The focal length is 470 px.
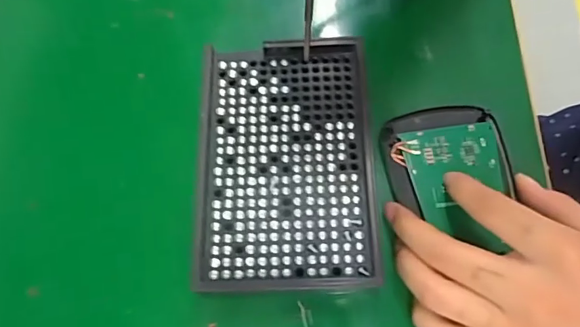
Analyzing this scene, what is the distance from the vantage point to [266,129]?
256 millimetres

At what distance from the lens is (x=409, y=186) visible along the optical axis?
0.822 feet

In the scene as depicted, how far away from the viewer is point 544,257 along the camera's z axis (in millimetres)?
189

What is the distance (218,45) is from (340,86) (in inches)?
3.53

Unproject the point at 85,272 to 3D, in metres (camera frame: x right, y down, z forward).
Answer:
(-0.106, 0.057, 0.243)

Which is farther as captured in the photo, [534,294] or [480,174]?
[480,174]

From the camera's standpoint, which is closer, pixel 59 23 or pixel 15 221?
pixel 15 221

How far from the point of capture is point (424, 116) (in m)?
0.266

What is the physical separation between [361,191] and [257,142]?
0.203ft

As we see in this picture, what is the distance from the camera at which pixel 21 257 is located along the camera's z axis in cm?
25.1

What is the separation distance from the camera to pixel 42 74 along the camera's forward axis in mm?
288

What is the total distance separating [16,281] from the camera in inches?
9.63

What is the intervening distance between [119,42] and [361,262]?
0.203m

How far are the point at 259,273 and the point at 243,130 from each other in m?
0.078

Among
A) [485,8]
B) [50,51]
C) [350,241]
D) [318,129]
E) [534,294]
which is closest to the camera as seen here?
[534,294]

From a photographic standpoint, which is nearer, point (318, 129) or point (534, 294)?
point (534, 294)

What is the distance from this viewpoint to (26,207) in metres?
0.260

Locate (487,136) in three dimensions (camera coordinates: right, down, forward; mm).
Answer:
(108, -15, 256)

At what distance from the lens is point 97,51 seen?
0.293m

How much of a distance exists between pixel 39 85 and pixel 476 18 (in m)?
0.304

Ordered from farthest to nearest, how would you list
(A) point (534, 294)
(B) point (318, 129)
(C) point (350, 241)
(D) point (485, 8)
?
(D) point (485, 8) > (B) point (318, 129) > (C) point (350, 241) > (A) point (534, 294)

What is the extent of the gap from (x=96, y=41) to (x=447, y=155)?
0.225 metres

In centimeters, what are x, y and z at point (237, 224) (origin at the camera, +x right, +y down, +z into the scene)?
(-2.7, 3.1, 23.8)
